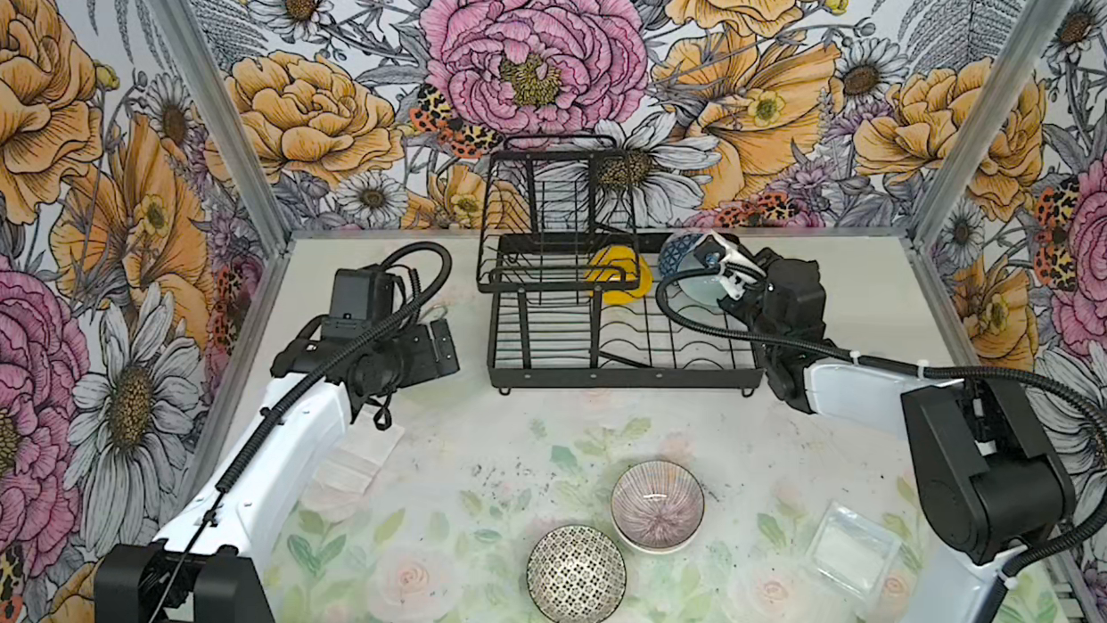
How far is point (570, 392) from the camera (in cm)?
102.9
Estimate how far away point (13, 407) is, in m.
0.686
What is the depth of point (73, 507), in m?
0.767
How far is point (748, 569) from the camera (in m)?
0.867
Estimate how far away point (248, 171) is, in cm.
113.5
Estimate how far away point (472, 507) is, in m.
0.913
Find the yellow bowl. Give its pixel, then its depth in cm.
(619, 266), 82.4 cm
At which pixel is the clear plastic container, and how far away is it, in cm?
(850, 553), 87.4 cm
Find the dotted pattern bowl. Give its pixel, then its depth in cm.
(577, 577), 84.5 cm
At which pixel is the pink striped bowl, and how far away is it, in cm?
(657, 506), 87.6 cm
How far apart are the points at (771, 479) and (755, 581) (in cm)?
14.6
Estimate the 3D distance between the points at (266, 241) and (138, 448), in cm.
47.4
